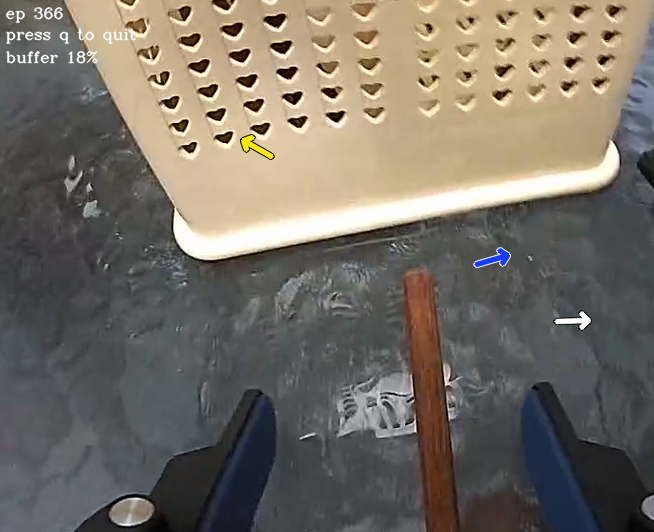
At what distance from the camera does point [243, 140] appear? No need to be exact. Point [243, 140] lies at roughly 5 inches from the camera.
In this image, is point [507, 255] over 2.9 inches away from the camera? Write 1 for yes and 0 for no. 1
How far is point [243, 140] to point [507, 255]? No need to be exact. The distance of point [243, 140] from point [507, 255] is about 3 inches.
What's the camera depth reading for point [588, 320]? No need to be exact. Point [588, 320] sits 5 inches from the camera.
